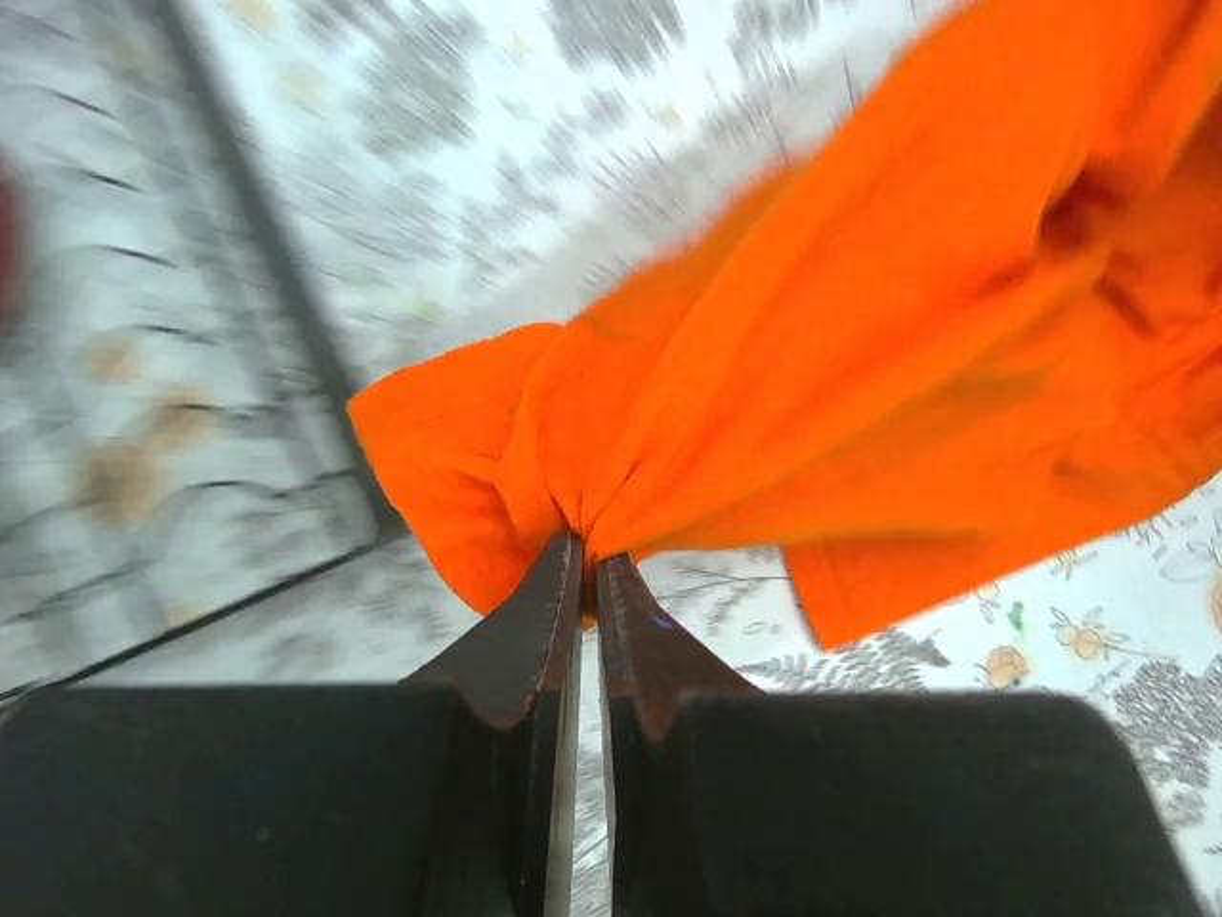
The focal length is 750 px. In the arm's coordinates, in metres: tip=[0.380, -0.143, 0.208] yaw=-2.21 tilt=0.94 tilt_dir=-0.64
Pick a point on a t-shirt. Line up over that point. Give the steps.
T-shirt: at (898, 363)
Where the gripper would land: (592, 531)
Offset right in the image ≈ 0.104 m
Offset up in the image ≈ 0.060 m
Image right, in the arm's axes = (cos(yaw), sin(yaw)) = (cos(-2.21), sin(-2.21)) = (-0.597, -0.803)
Image up, in the arm's axes = (-sin(yaw), cos(yaw)) = (0.803, -0.597)
Move = offset right × image right + offset up × image up = 0.104 × (-0.597, -0.803) + 0.060 × (0.803, -0.597) = (-0.014, -0.119) m
New position = tip + move = (0.380, -0.143) + (-0.014, -0.119) = (0.366, -0.262) m
Distance to move = √((-0.014)² + (-0.119)²) = 0.120 m
Lined up to begin with (within 0.02 m)? 0.120 ≥ 0.02, so no
